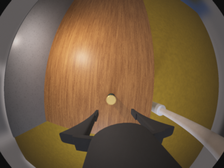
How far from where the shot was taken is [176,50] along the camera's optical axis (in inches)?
47.47

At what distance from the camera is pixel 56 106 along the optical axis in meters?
0.55

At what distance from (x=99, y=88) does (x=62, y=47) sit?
48.4cm

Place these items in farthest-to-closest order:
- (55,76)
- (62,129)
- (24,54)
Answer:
(62,129)
(55,76)
(24,54)

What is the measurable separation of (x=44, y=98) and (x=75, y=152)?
55.88 inches

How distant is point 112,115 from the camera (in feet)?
1.81

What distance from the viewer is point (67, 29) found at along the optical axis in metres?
0.57

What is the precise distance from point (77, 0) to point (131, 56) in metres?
1.09

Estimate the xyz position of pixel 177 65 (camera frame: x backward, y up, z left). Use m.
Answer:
(-1.195, 0.351, -1.278)

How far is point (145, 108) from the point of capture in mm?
552

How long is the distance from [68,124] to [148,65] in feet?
2.60

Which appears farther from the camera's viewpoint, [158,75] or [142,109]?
[158,75]

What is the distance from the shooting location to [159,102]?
1175 millimetres

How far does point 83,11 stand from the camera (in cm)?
58.2

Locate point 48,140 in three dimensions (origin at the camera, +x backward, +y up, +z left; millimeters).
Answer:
(-1144, -1319, 1490)

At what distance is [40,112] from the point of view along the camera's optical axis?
19.25 inches

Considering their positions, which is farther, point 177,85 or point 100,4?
point 177,85
